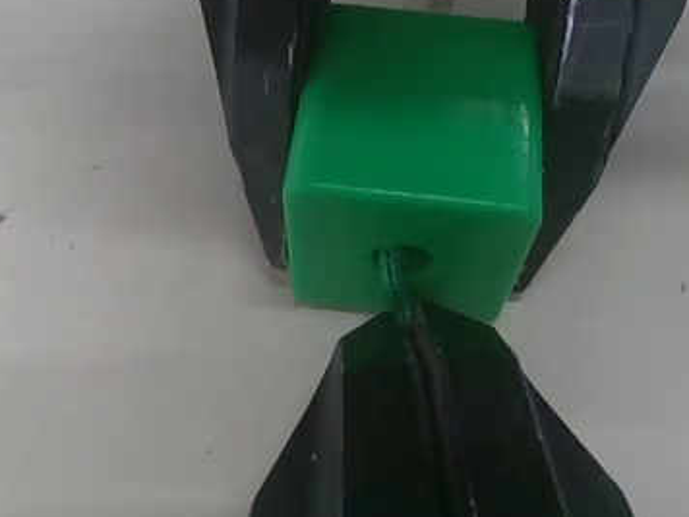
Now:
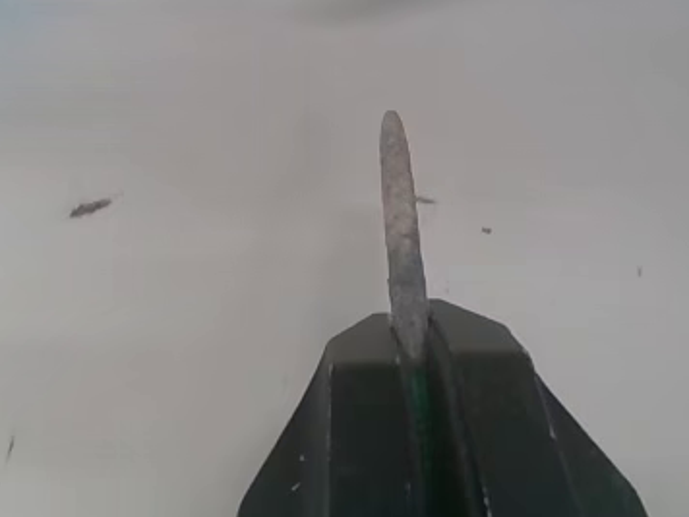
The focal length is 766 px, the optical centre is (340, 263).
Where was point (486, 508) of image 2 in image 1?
on the gripper
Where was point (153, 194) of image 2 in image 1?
[57, 206]
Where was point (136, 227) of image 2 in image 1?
[33, 251]
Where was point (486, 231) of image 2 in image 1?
hidden
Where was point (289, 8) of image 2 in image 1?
out of view
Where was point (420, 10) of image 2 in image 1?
out of view
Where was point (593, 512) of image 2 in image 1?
on the gripper
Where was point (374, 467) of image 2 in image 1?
on the gripper
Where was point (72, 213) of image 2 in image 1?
out of view
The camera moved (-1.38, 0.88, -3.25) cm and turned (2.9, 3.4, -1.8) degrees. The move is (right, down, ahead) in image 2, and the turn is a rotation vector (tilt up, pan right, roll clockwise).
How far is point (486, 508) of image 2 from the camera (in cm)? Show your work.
In image 1: it moves with the camera, so can't triangulate
Estimated depth ≈ 6.2 cm
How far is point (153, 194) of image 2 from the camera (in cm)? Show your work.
In image 1: (57, 206)
Lens distortion: small
With the camera's turn undone = (57, 206) rotated by (-2.9, -3.4, 1.8) degrees = (6, 234)
Shift in x = 6 - 153 = -147 px
Pixels from centre = 6 - 340 = -334 px
Depth = (focal length * move right - pixels from centre * move ahead) / shift = (766 * (-1.38) - (-334) * (-3.25)) / (-147) = (-1057.08 - 1085.5) / (-147) = -2142.58 / (-147) = 14.6 cm
